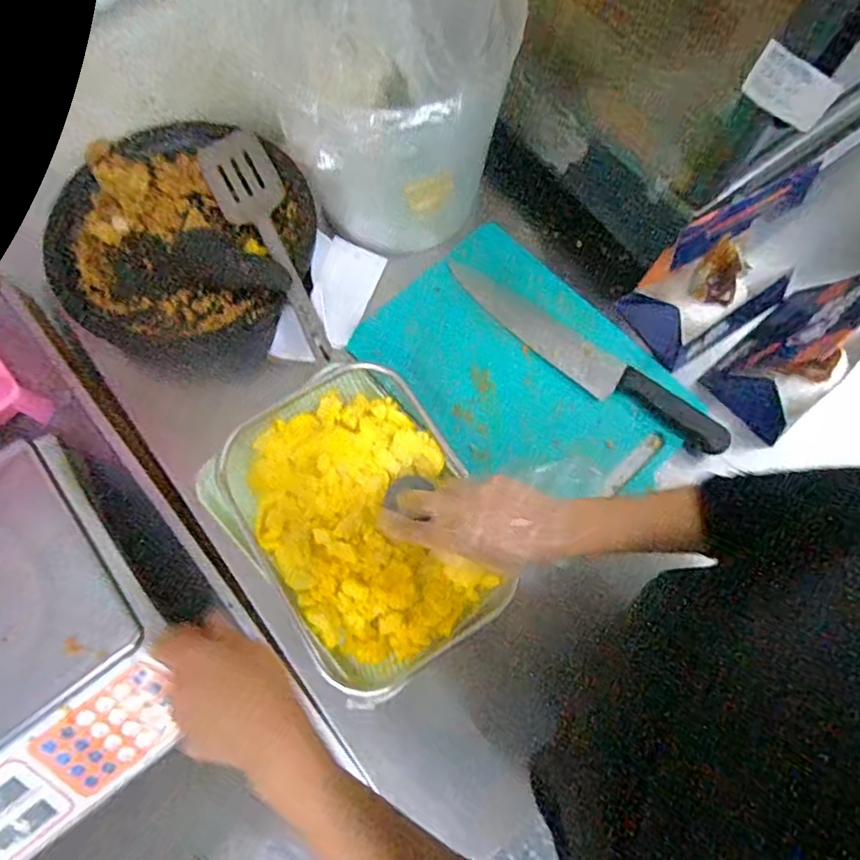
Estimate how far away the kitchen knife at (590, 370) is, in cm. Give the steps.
Edge pixels: (451, 271), (727, 448)
Actual span across the line of sight ≈ 37.5 cm
Span in pixels = √((727 - 451)² + (448 - 271)²) = 328 px
Focal length ≈ 550 px
Distance = focal length × actual span / span in pixels = 550 × 37.5 / 328 = 62.9 cm
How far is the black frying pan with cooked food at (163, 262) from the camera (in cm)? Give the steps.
Edge pixels: (42, 243), (315, 243)
Actual span across the line of sight ≈ 31.9 cm
Span in pixels = 315 - 42 = 273 px
Distance = focal length × actual span / span in pixels = 550 × 31.9 / 273 = 64.3 cm
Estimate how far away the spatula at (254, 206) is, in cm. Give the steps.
Edge pixels: (223, 137), (336, 363)
Actual span across the line of sight ≈ 28.3 cm
Span in pixels = √((336 - 223)² + (363 - 137)²) = 253 px
Distance = focal length × actual span / span in pixels = 550 × 28.3 / 253 = 61.5 cm
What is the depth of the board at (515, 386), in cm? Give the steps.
Edge pixels: (419, 275), (645, 491)
Actual span across the line of sight ≈ 36.2 cm
Span in pixels = √((645 - 419)² + (491 - 275)²) = 313 px
Distance = focal length × actual span / span in pixels = 550 × 36.2 / 313 = 63.6 cm
